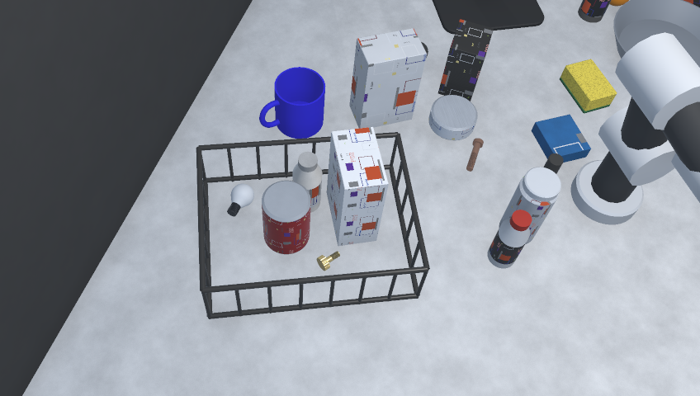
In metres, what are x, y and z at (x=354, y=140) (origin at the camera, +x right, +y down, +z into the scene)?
(0.007, -0.085, 1.027)

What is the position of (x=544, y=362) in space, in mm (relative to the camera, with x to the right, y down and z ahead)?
(293, 248, 1042)

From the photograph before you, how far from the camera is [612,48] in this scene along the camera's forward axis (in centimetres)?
141.5

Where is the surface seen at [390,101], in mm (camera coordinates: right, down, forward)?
(70, -168, 1209)

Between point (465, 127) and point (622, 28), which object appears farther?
point (622, 28)

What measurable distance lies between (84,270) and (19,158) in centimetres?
28.9

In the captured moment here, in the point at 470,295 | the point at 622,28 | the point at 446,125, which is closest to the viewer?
the point at 470,295

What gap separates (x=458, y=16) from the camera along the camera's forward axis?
4.650 ft

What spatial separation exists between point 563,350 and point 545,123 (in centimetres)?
42.2

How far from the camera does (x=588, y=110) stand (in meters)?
1.311

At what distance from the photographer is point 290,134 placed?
122.8 centimetres

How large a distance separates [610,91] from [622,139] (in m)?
0.273

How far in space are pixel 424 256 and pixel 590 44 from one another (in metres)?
0.688

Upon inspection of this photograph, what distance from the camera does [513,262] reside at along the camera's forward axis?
1.121m

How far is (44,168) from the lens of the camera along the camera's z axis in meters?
0.845

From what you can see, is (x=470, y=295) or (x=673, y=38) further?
(x=470, y=295)

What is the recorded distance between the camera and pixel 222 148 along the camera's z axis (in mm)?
1090

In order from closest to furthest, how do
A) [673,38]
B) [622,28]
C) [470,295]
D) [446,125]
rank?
[673,38]
[470,295]
[446,125]
[622,28]

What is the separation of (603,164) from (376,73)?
403mm

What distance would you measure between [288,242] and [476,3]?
2.301ft

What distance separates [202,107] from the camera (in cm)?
125.6

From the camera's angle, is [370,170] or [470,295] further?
[470,295]

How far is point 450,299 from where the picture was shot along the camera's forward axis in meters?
1.087
